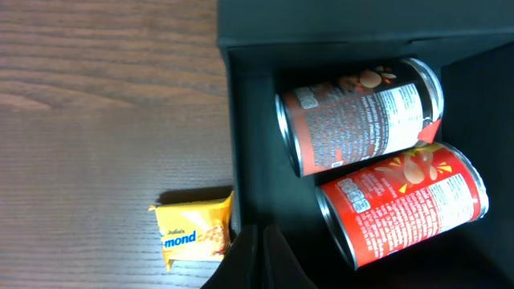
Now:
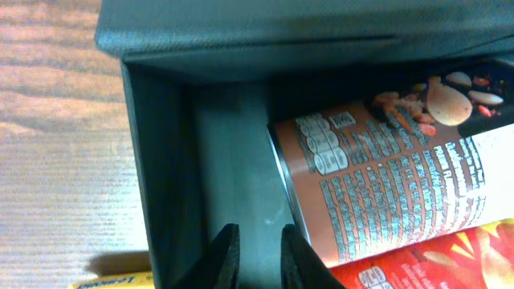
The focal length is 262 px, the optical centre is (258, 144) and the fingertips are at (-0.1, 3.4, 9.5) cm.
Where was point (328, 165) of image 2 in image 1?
[307, 105]
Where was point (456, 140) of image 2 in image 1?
[372, 94]
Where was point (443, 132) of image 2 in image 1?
[366, 90]
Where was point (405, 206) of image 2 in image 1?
[347, 126]
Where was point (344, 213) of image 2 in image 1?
[316, 128]
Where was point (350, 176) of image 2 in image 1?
[319, 110]
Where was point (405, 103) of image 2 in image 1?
[349, 79]
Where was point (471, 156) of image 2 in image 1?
[379, 101]
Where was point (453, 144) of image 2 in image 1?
[370, 95]
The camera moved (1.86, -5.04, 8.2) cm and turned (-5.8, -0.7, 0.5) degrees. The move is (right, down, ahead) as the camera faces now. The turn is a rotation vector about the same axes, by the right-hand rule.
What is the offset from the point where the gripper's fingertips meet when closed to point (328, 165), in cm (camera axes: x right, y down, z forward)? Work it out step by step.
Match in image 1: (307, 105)
Lens distortion: small
Without the rotation = (307, 105) rotated by (5.8, 0.7, -0.5) degrees = (311, 77)
Disparity in y = 77 - 165 = -88 px
Pixels from centre = 77 - 144 = -67 px
Depth = (focal length · move down - pixels from centre · move ahead) / disparity = (262 · (-5.04) - (-67) · 8.2) / (-88) = (-1320.48 - (-549.4)) / (-88) = -771.08 / (-88) = 8.8 cm
Right of the camera = (x - centre x) · depth / focal length = (328 - 258) · 8.8 / 262 = 2.4 cm
Down from the camera = (y - centre y) · depth / focal length = (165 - 144) · 8.8 / 262 = 0.7 cm
From the fingertips = (right, down, depth) - fingertips = (2.4, 0.7, 8.8) - (-0.1, 3.4, 9.5) = (2.5, -2.7, -0.7) cm
Between the fingers? no
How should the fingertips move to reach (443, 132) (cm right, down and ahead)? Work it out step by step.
Match in image 1: (366, 90)
Lens distortion: small
Without the rotation = (366, 90) rotated by (5.8, 0.7, -0.5) degrees = (372, 60)
Disparity in y = 60 - 132 = -72 px
Pixels from centre = 60 - 144 = -84 px
Depth = (focal length · move down - pixels from centre · move ahead) / disparity = (262 · (-5.04) - (-84) · 8.2) / (-72) = (-1320.48 - (-688.8)) / (-72) = -631.68 / (-72) = 8.8 cm
Right of the camera = (x - centre x) · depth / focal length = (443 - 258) · 8.8 / 262 = 6.2 cm
Down from the camera = (y - centre y) · depth / focal length = (132 - 144) · 8.8 / 262 = -0.4 cm
From the fingertips = (right, down, depth) - fingertips = (6.2, -0.4, 8.8) - (-0.1, 3.4, 9.5) = (6.3, -3.8, -0.7) cm
Between the fingers? no
